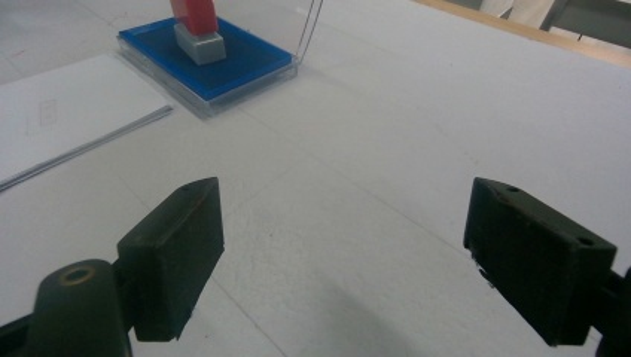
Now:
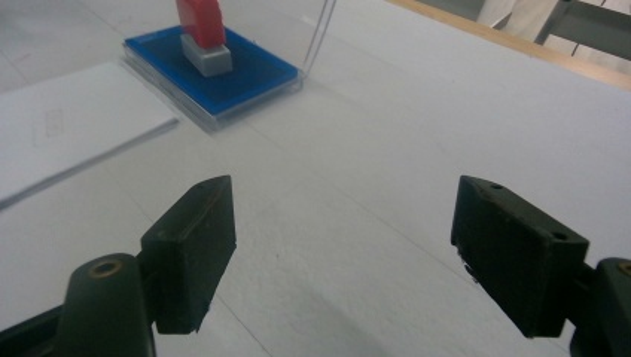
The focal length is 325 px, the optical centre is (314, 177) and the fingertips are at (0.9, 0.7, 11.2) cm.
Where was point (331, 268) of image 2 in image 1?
[326, 246]
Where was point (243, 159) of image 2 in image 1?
[237, 144]
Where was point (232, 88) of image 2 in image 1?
[226, 75]
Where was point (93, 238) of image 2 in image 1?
[85, 223]
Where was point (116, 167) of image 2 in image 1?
[109, 153]
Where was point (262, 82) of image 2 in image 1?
[256, 68]
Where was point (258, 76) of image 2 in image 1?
[251, 63]
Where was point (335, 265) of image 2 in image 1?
[331, 243]
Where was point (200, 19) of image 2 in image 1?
[191, 7]
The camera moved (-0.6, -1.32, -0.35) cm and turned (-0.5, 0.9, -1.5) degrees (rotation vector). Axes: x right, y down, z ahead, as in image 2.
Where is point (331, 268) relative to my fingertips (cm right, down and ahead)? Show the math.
In image 1: (326, 246)
Lens distortion: small
Corrected for the turn = (326, 246) rotated by (0.5, -0.9, 1.5) degrees = (319, 243)
Shift in y = 243 - 268 = -25 px
Pixels from centre = 243 - 177 = 66 px
Depth = (focal length * move down - pixels from centre * move ahead) / shift = (325 * (-1.32) - 66 * (-0.35)) / (-25) = (-429 - (-23.1)) / (-25) = -405.9 / (-25) = 16.2 cm
Right of the camera = (x - centre x) * depth / focal length = (331 - 314) * 16.2 / 325 = 0.8 cm
Down from the camera = (y - centre y) * depth / focal length = (268 - 177) * 16.2 / 325 = 4.5 cm
From the fingertips = (right, down, depth) - fingertips = (0.8, 4.5, 16.2) - (0.9, 0.7, 11.2) = (-0.1, 3.8, 5.0) cm
Between the fingers? no
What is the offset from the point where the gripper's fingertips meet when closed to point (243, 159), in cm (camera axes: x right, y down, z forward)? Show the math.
In image 1: (237, 144)
Lens distortion: small
Corrected for the turn = (237, 144) rotated by (0.5, -0.9, 1.5) degrees = (232, 139)
Shift in y = 139 - 159 = -20 px
Pixels from centre = 139 - 177 = -38 px
Depth = (focal length * move down - pixels from centre * move ahead) / shift = (325 * (-1.32) - (-38) * (-0.35)) / (-20) = (-429 - 13.3) / (-20) = -442.3 / (-20) = 22.1 cm
Right of the camera = (x - centre x) * depth / focal length = (243 - 314) * 22.1 / 325 = -4.8 cm
Down from the camera = (y - centre y) * depth / focal length = (159 - 177) * 22.1 / 325 = -1.2 cm
From the fingertips = (right, down, depth) - fingertips = (-4.8, -1.2, 22.1) - (0.9, 0.7, 11.2) = (-5.7, -1.9, 10.9) cm
Between the fingers? no
